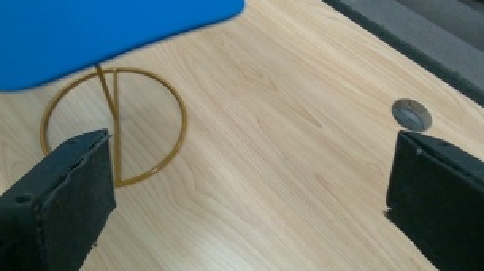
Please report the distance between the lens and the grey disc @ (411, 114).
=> around 0.422 m
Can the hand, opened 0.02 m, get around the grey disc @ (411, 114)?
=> no
